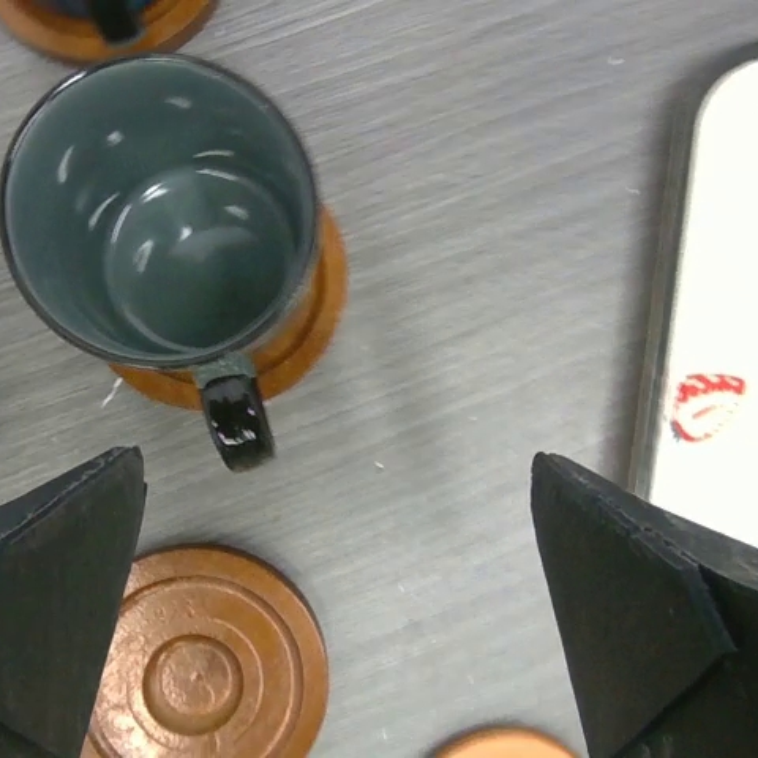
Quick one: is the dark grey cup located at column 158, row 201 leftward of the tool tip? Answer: Yes.
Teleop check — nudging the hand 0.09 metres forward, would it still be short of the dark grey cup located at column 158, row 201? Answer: Yes.
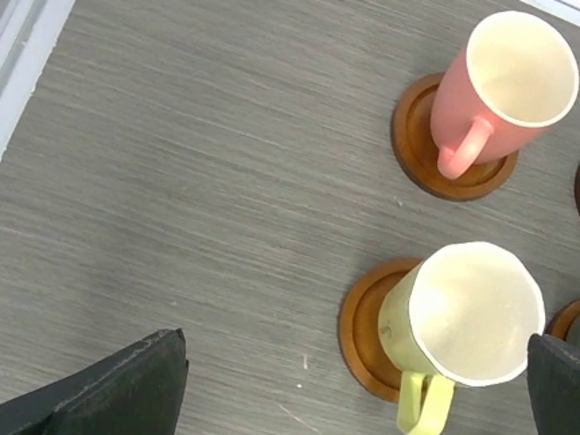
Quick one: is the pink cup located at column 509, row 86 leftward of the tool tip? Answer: No.
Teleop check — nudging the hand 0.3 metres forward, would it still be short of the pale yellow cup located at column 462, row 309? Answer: No.
